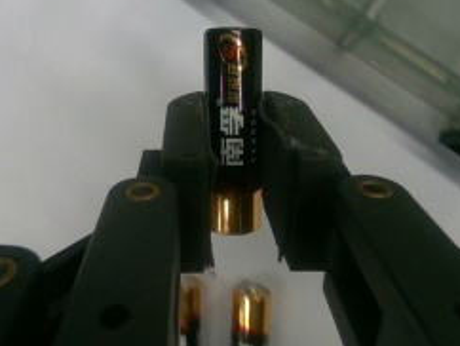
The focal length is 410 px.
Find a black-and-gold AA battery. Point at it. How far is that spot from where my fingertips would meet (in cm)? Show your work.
Where the fingertips would meet: pixel (235, 160), depth ≈ 11.2 cm
Black-and-gold AA battery: pixel (232, 44), depth ≈ 9.6 cm
Ahead = object depth - fingertip depth = 9.6 - 11.2 = -1.6 cm
Right of the fingertips ≈ -0.2 cm
Down from the fingertips ≈ -2.8 cm
Straight-line distance = √(ahead² + right² + down²) = √((-1.6)² + (-0.2)² + (-2.8)²) = 3.2 cm
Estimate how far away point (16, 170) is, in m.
0.168
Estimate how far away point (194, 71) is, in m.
0.158
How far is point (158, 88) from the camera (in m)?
0.160
